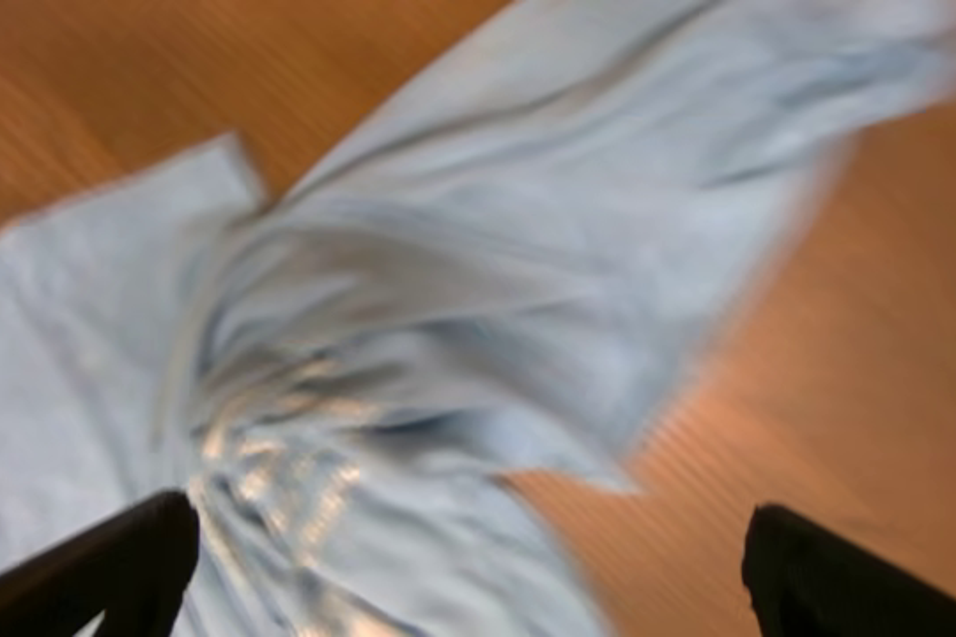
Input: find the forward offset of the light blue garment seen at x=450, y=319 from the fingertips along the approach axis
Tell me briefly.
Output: 17.1 centimetres along the approach axis.
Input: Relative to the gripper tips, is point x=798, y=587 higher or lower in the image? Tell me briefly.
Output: Point x=798, y=587 is lower in the image.
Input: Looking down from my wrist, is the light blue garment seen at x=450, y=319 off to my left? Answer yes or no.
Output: Yes
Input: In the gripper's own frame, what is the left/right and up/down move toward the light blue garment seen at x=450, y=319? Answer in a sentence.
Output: The gripper should go 1.0 centimetres left and 4.6 centimetres down.
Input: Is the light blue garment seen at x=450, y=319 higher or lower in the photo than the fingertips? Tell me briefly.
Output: The light blue garment seen at x=450, y=319 is higher in the photo.
